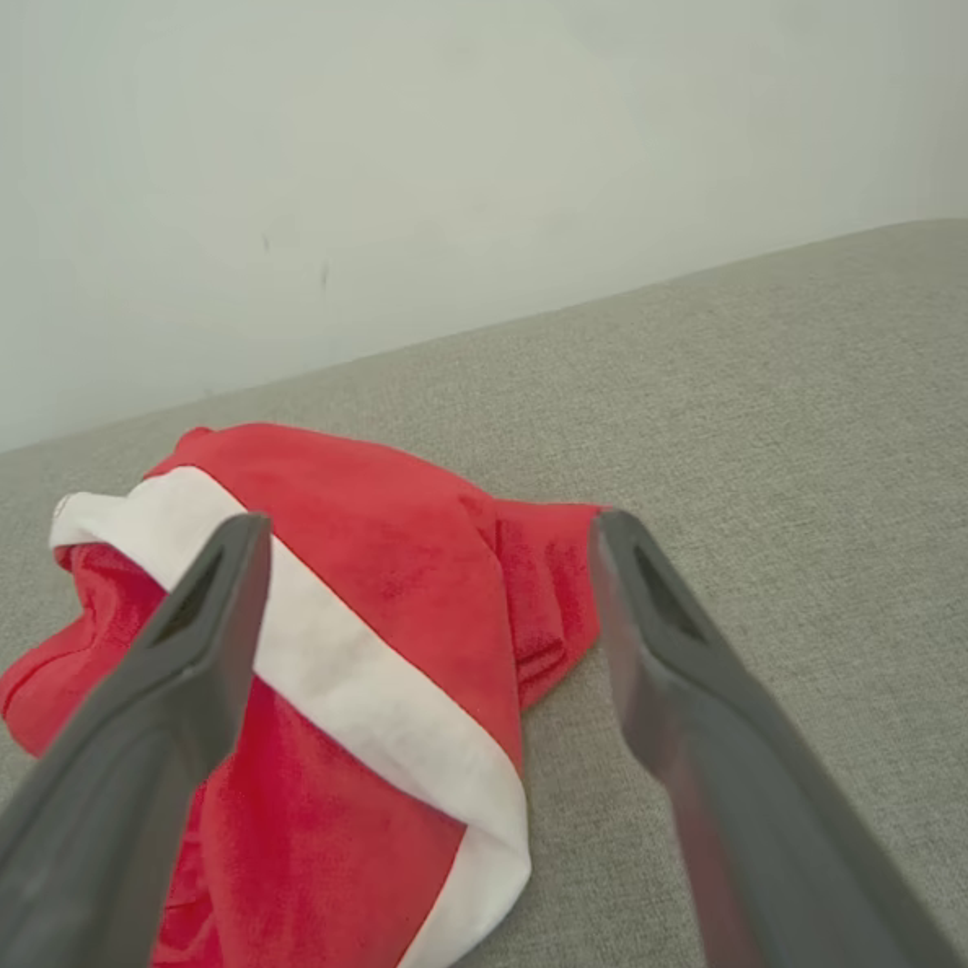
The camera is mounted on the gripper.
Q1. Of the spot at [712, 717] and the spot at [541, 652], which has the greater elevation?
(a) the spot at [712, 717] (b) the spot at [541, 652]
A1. a

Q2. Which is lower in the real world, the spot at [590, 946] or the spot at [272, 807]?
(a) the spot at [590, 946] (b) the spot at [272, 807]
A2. a

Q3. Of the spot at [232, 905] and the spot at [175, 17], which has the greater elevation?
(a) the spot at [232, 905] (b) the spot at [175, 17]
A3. b

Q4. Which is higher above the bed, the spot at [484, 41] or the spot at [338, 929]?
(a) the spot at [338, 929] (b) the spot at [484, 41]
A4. b

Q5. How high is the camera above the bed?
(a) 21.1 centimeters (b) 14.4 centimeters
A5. a

